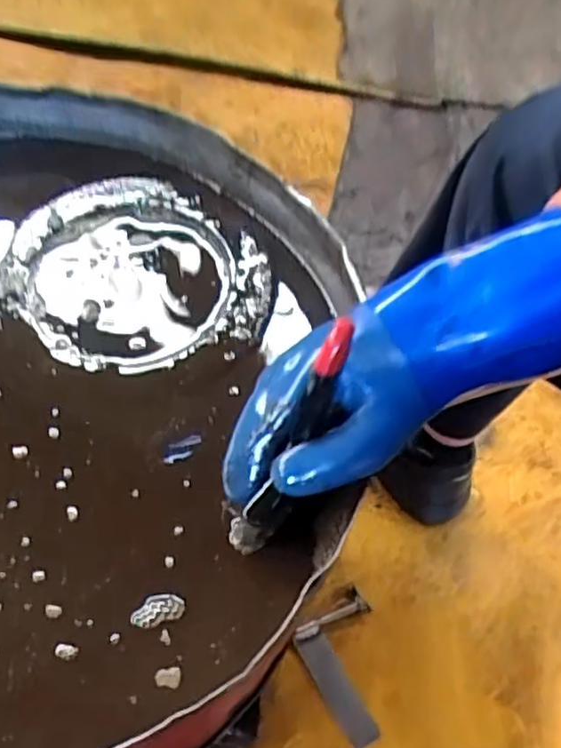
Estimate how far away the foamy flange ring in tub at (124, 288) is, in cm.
55.3
